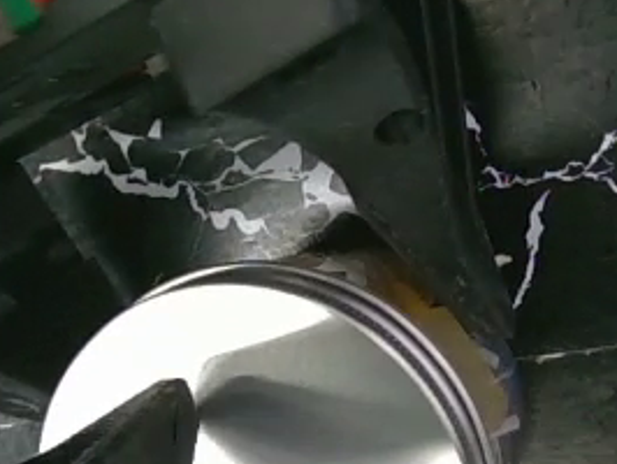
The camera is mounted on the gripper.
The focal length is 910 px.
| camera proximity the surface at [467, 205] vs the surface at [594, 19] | surface at [467, 205] |
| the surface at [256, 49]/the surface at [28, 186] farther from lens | surface at [28, 186] |
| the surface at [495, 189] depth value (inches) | 8 |
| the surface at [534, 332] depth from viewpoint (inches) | 8 |
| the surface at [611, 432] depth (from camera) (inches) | 8 |
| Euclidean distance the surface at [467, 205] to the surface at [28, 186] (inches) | 4 |
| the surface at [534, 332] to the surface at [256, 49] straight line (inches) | 5 |
